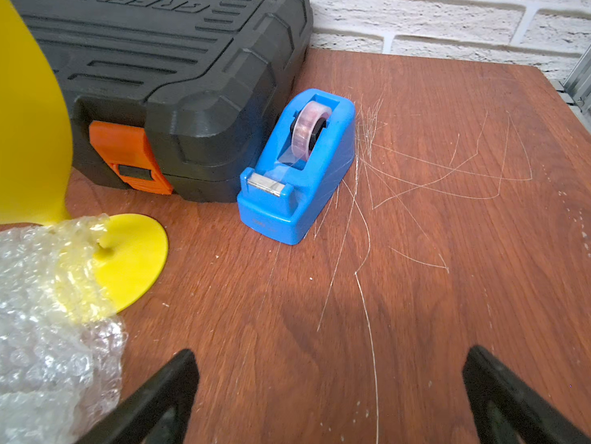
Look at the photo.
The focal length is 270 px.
- fingertips to the bubble wrap near (43, 338), forward component along the approach axis only?
A) 3.4 in B) 7.3 in C) 15.4 in D) 1.6 in
- D
- Side offset from my fingertips to the bubble wrap near (43, 338)?
A) right: 6.4 in B) left: 6.4 in
- B
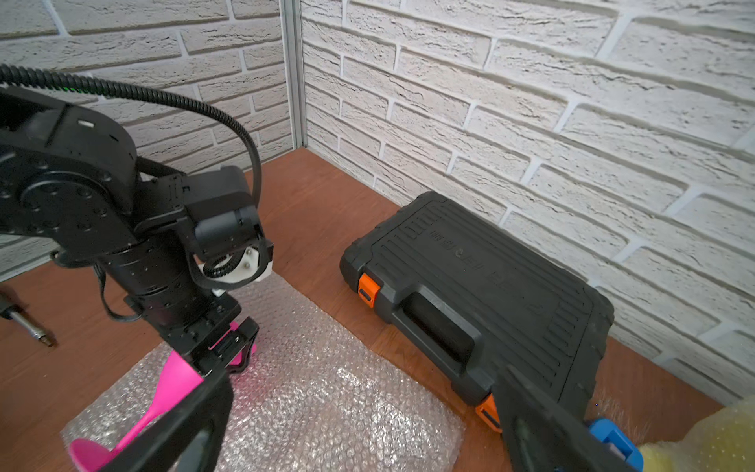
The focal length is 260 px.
- fingertips to the bubble wrap sheet near (328, 410), forward component along the approach axis only?
A) 2.9 in B) 6.0 in C) 1.4 in
- B
- Side offset from my fingertips to the bubble wrap sheet near (328, 410)?
A) left: 1.9 in B) right: 1.9 in
- A
